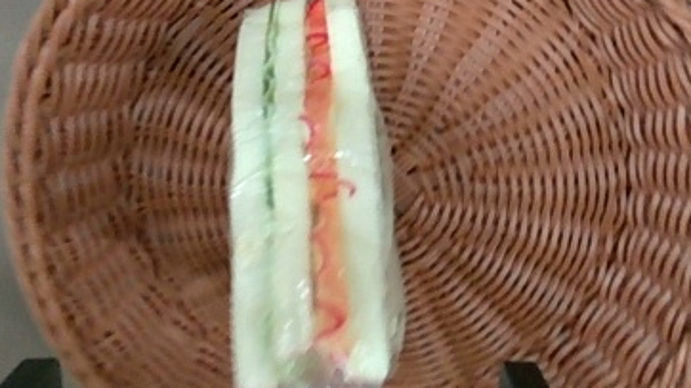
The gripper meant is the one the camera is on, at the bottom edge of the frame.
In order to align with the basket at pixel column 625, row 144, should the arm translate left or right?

right

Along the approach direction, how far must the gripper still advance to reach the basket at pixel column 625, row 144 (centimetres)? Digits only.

15.4

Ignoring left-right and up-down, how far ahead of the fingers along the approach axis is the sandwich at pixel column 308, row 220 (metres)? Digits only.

0.078

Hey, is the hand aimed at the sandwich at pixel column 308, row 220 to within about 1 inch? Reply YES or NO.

YES

